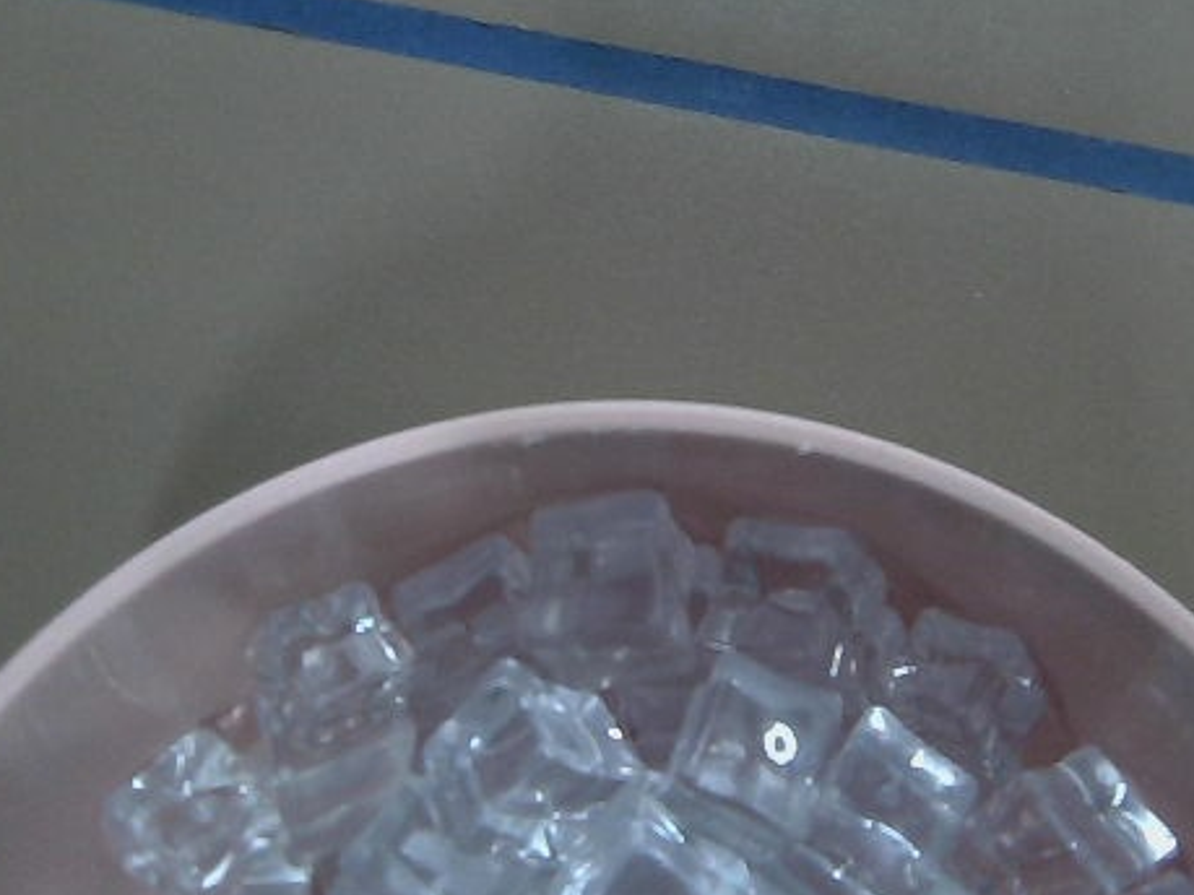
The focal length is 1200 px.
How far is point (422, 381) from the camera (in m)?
0.237
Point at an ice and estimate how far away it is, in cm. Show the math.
Location: (1065, 839)
Edges: (981, 890), (1134, 793)
Size in the image = sqrt((1134 - 981)^2 + (890 - 793)^2) = 181 px
Actual size: about 2.8 cm
Depth = focal length * actual size / size in the image = 1200 * 2.8 / 181 = 18.6 cm
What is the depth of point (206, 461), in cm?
23.6
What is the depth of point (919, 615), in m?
0.193
